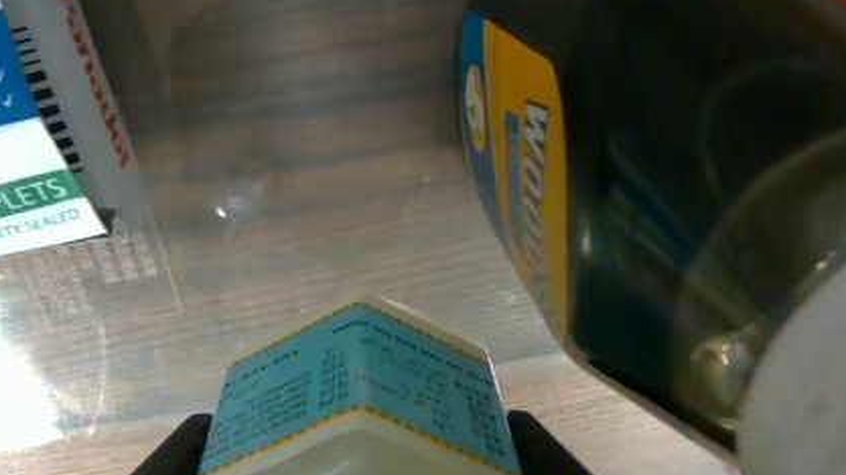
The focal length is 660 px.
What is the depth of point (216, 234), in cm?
13.9
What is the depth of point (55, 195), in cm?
9.8
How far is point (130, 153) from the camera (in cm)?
12.2
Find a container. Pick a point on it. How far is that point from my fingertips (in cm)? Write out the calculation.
Where the fingertips would meet: pixel (362, 447), depth ≈ 9.5 cm
Container: pixel (358, 419), depth ≈ 7.3 cm
Ahead = object depth - fingertip depth = 7.3 - 9.5 = -2.2 cm
Right of the fingertips ≈ 0.0 cm
Down from the fingertips ≈ -1.1 cm
Total distance = √(ahead² + right² + down²) = √((-2.2)² + 0.0² + (-1.1)²) = 2.5 cm
